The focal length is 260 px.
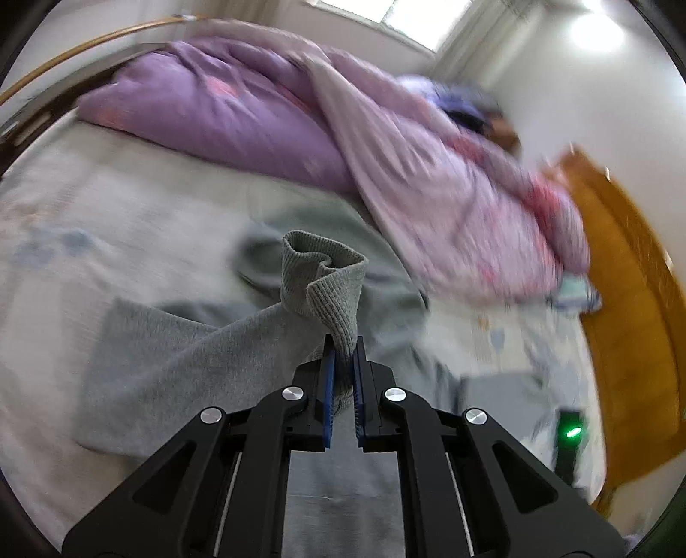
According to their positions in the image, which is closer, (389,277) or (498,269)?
(389,277)

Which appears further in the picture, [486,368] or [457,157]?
[457,157]

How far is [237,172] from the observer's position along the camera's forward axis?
43.5cm

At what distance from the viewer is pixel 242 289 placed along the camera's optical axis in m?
0.332

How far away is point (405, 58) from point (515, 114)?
1281mm

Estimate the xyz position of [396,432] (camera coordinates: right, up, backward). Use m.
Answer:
(0.015, -0.046, -0.067)

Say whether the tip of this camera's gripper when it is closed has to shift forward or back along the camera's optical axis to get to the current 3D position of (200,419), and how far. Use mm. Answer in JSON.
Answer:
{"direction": "back", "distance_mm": 70}

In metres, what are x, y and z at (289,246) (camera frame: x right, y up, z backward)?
(-0.032, 0.017, -0.145)

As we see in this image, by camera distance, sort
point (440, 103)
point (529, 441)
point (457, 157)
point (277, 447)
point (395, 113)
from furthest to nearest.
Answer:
point (440, 103) > point (395, 113) > point (457, 157) > point (529, 441) > point (277, 447)

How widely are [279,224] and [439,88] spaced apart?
2163 millimetres

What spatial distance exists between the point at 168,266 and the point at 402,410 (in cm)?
34.7

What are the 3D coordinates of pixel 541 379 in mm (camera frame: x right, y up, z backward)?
(541, -284, -533)

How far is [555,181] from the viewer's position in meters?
1.161

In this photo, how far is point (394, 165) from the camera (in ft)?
1.585

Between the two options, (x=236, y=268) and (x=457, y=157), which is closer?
(x=236, y=268)

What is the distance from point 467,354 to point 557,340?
0.557 m

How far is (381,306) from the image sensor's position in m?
0.378

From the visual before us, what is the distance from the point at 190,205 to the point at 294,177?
207mm

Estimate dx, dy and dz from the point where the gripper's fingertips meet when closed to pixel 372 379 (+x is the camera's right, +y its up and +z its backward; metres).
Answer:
(0.010, -0.003, 0.041)

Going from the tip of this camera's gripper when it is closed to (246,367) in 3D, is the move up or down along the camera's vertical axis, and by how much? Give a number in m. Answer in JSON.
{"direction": "down", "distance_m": 0.037}

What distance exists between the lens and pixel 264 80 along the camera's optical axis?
508 mm

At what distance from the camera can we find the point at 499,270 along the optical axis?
0.514 m

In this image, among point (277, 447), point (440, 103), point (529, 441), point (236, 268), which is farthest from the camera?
point (440, 103)

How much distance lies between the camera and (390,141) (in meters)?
0.482

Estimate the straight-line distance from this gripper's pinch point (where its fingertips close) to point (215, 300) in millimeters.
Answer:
243

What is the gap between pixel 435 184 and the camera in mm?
514

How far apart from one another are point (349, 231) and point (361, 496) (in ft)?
1.311
